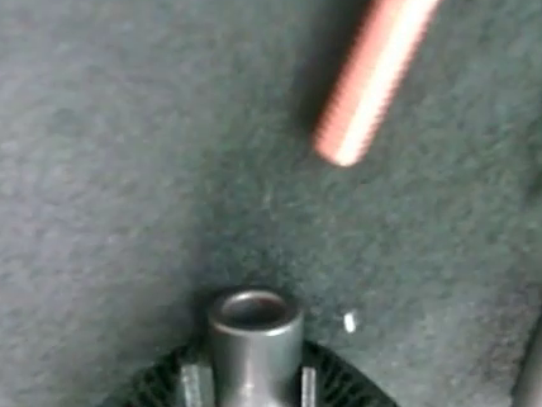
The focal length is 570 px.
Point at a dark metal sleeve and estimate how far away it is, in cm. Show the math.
Position in the image: (252, 381)
Edge pixels: (214, 380), (300, 384)
Span in the image = √((300 - 214)² + (384 - 380)²) = 86 px
True span ≈ 1.7 cm
Depth = focal length × true span / span in the image = 570 × 1.7 / 86 = 11.3 cm
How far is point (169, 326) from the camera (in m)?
0.122
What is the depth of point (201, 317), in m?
0.121
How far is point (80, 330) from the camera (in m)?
0.122
